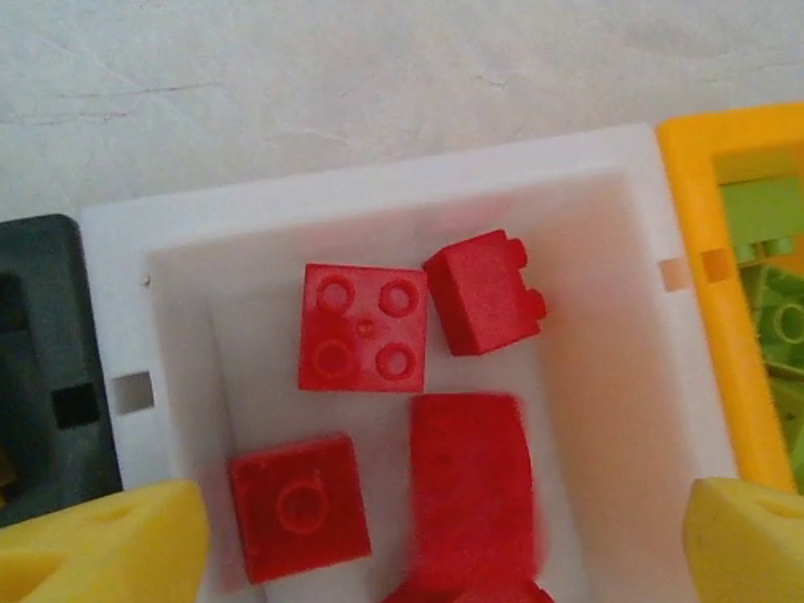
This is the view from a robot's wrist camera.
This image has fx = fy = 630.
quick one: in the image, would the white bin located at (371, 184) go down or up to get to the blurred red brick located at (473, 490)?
down
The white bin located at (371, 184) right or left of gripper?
left
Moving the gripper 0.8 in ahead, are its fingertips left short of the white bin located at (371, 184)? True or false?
true
